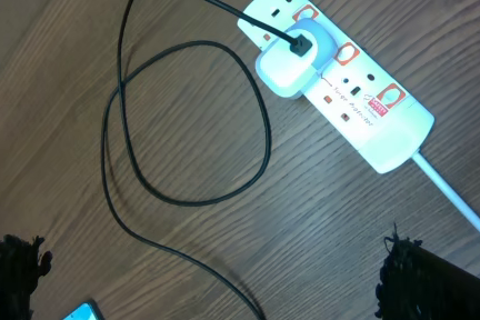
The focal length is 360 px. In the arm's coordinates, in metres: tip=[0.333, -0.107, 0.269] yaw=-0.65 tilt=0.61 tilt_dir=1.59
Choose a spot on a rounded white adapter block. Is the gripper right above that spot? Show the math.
Rounded white adapter block: pixel (287, 70)
Spot straight below the gripper: (330, 172)
Error right in the image ≈ -0.029 m
Error up in the image ≈ 0.093 m
Image right, in the arm's axes = (cos(yaw), sin(yaw)) = (cos(-0.65), sin(-0.65)) = (0.796, -0.605)
Image up, in the arm's axes = (-sin(yaw), cos(yaw)) = (0.605, 0.796)
Move = error right × image right + error up × image up = -0.029 × (0.796, -0.605) + 0.093 × (0.605, 0.796) = (0.033, 0.092) m
New position = tip + move = (0.333, -0.107) + (0.033, 0.092) = (0.366, -0.015) m
Distance to move = √(0.033² + 0.092²) = 0.098 m
Lined up (within 0.02 m)? 0.098 ≥ 0.02, so no
